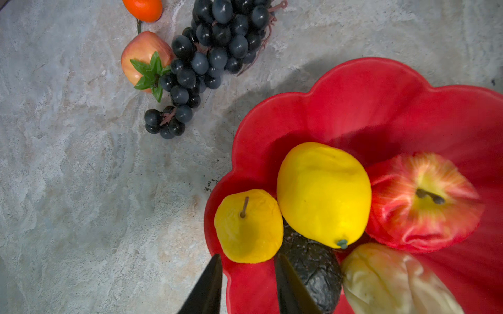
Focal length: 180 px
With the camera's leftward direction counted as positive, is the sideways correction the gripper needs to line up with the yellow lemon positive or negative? negative
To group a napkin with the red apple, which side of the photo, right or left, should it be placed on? right
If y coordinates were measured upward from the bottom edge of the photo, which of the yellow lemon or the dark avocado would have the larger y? the yellow lemon
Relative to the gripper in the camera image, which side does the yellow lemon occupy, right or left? right
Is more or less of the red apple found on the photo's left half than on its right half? less
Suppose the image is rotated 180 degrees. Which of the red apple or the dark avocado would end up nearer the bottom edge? the red apple
